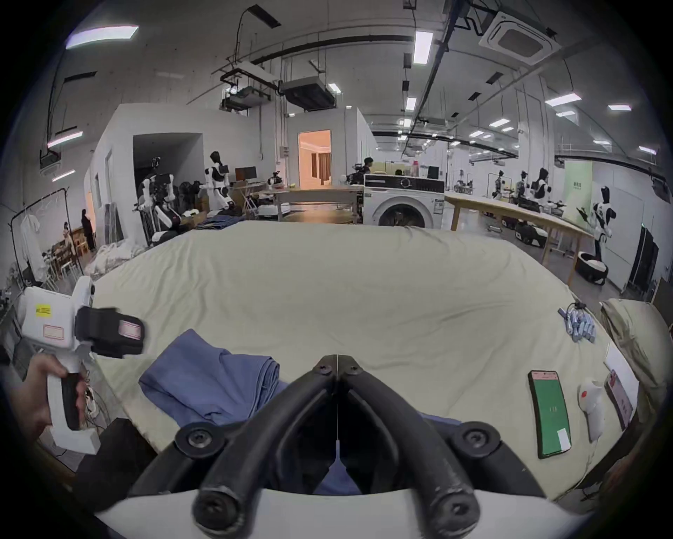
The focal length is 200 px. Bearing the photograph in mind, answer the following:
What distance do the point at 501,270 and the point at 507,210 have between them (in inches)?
37.62

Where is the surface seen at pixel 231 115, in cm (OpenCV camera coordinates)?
(-301.9, -442.6, 409.6)

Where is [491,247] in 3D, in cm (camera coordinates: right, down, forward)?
(72.1, -10.3, 74.5)

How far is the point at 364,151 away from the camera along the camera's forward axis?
6295 mm

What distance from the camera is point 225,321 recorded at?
36.1cm

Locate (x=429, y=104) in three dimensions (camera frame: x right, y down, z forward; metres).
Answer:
(3.667, -6.495, 5.511)

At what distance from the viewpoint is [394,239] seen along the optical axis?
0.81 metres

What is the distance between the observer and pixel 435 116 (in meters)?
5.76

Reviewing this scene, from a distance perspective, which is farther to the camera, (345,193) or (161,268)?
(345,193)

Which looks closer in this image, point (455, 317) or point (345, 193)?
point (455, 317)

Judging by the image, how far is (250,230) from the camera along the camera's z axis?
3.326 feet

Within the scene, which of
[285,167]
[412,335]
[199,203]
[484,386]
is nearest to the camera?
[484,386]

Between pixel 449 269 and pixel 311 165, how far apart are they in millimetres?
7063

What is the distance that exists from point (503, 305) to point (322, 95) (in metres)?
6.32

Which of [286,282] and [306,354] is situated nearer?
[306,354]

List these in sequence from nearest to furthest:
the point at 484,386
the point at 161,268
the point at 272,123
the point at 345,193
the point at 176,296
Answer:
the point at 484,386, the point at 176,296, the point at 161,268, the point at 345,193, the point at 272,123

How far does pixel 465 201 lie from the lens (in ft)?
3.79

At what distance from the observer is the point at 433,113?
570.8cm

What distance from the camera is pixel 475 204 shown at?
44.76 inches

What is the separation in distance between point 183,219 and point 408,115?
8211 millimetres

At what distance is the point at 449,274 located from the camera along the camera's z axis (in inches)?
20.62

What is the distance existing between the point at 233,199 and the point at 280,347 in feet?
16.86

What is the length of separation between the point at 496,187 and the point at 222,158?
8.09 meters
